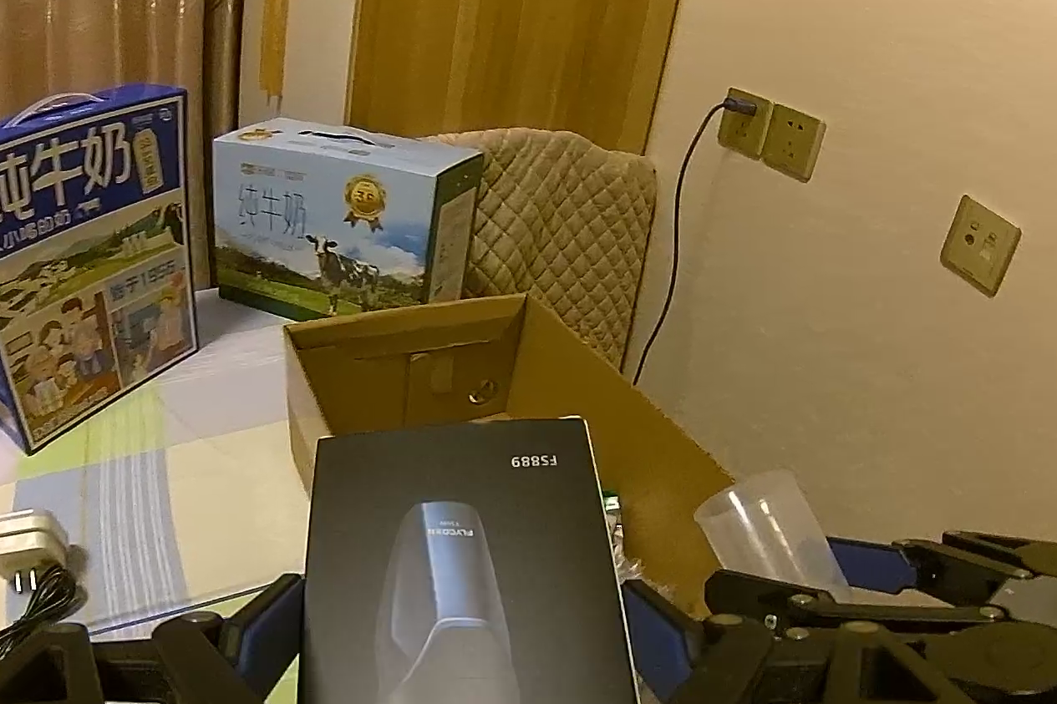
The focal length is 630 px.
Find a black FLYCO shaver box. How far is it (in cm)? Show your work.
Position in the image: (464, 618)
Edges: (307, 580), (620, 600)
Span in pixels = √((620 − 307)² + (600 − 580)²) = 314 px
Real span ≈ 7.5 cm
Depth = focal length × real span ÷ span in pixels = 630 × 7.5 ÷ 314 = 15.0 cm
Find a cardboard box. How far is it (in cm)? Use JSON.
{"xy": [330, 219], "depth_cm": 59.8}
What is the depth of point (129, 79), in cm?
110.2
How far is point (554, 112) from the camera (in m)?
0.805
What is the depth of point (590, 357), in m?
0.469
